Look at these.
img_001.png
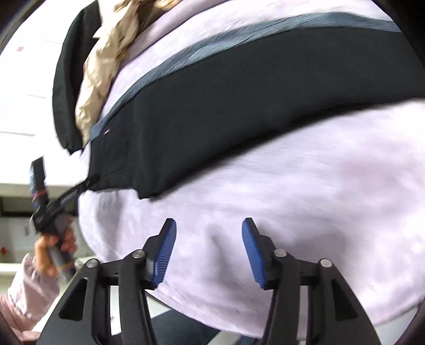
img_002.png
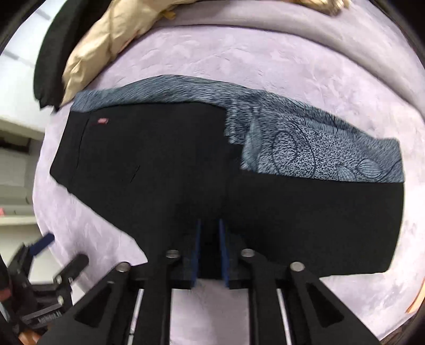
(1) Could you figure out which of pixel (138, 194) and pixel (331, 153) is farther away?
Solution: pixel (138, 194)
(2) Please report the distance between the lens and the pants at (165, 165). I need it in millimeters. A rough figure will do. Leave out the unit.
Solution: 165
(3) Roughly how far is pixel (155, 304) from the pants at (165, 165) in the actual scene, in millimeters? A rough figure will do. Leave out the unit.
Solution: 137
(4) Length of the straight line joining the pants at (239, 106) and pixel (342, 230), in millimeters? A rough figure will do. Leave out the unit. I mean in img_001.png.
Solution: 152
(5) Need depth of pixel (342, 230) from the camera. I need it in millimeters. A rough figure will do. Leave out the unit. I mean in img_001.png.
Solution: 101
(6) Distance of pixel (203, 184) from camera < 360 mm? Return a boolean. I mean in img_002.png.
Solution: True
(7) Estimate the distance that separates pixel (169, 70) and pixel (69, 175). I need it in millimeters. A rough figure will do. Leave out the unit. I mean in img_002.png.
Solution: 247
